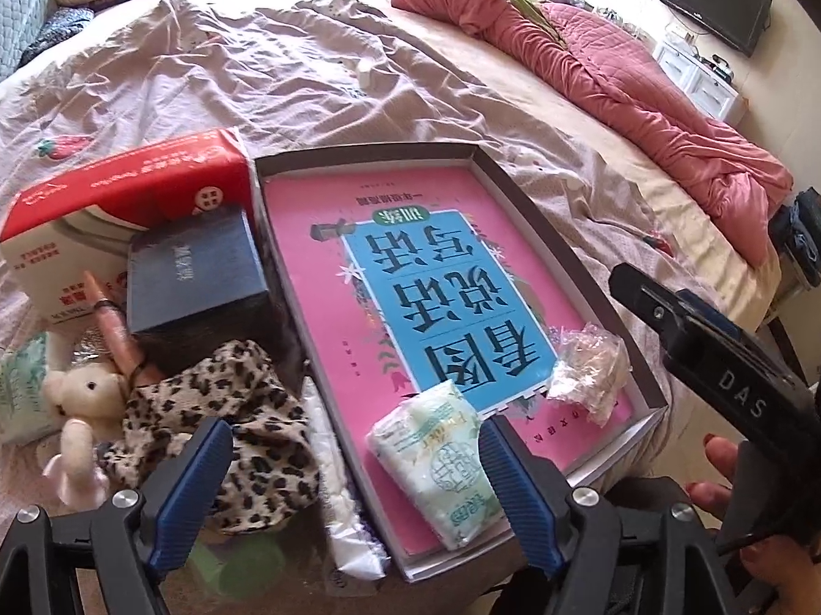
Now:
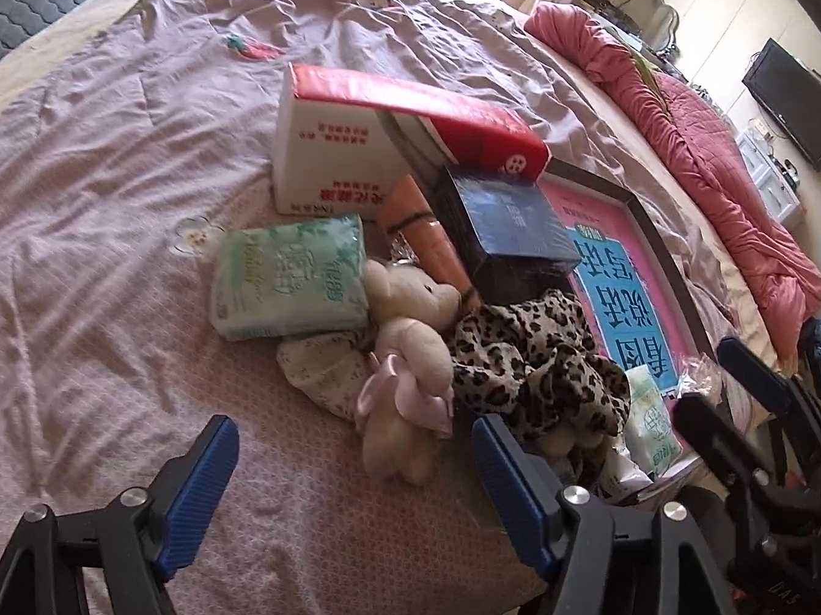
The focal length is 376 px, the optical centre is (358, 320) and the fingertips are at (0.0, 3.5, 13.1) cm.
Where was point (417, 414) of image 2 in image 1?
[77, 506]
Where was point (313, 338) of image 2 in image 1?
[45, 440]
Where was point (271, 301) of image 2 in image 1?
[14, 418]
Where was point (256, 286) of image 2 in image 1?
[7, 407]
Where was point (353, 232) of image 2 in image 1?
[41, 348]
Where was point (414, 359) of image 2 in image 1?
[61, 459]
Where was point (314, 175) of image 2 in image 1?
[46, 291]
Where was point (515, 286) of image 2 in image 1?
[205, 344]
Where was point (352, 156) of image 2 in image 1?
[59, 265]
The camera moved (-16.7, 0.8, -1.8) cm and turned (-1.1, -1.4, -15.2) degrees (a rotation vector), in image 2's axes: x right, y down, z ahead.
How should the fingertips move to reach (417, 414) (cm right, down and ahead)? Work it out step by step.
In image 1: (77, 506)
Lens distortion: too large to triangulate
Depth by eye ≈ 14.4 cm
Right of the camera = (x − centre x) × depth ÷ focal length = (417 − 358) × 14.4 ÷ 376 = 2.3 cm
Down from the camera = (y − centre y) × depth ÷ focal length = (414 − 320) × 14.4 ÷ 376 = 3.6 cm
From the fingertips = (right, down, depth) − fingertips = (2.3, 3.6, 14.4) − (0.0, 3.5, 13.1) = (2.3, 0.1, 1.3) cm
Between the fingers? maybe
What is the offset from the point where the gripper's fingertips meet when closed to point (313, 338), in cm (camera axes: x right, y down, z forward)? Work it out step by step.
In image 1: (45, 440)
Lens distortion: too large to triangulate
Depth by eye ≈ 17.6 cm
Right of the camera = (x − centre x) × depth ÷ focal length = (313 − 358) × 17.6 ÷ 376 = -2.1 cm
Down from the camera = (y − centre y) × depth ÷ focal length = (338 − 320) × 17.6 ÷ 376 = 0.8 cm
From the fingertips = (right, down, depth) − fingertips = (-2.1, 0.8, 17.6) − (0.0, 3.5, 13.1) = (-2.1, -2.7, 4.5) cm
Between the fingers? no
